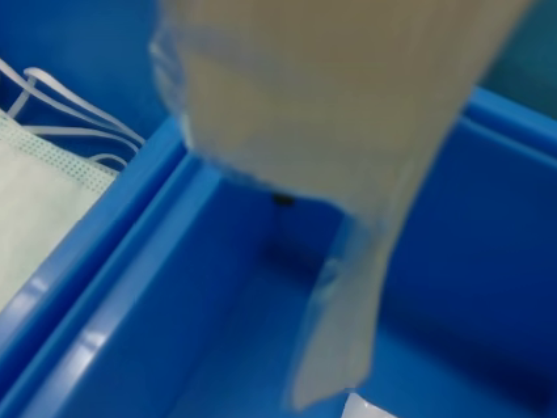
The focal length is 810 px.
Give the depth of the point at [188, 323] relative to the camera.
Answer:
Close to 10.9 inches.
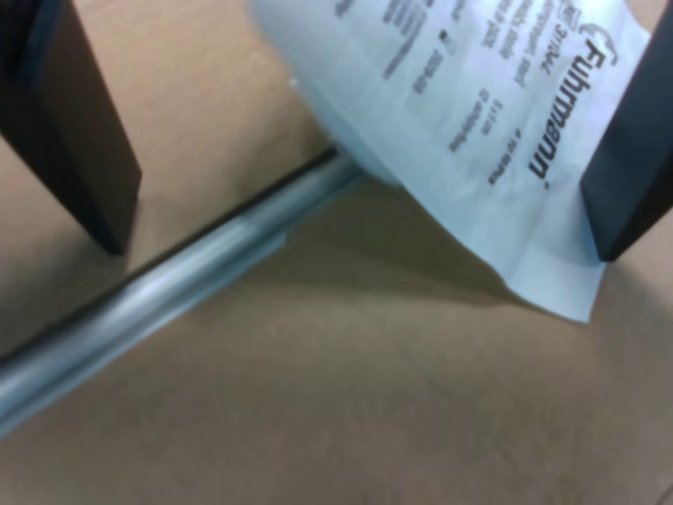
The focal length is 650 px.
Give the depth of the smooth grey metal rail near [157, 305] relative to the camera.
Answer:
Close to 4.4 inches.
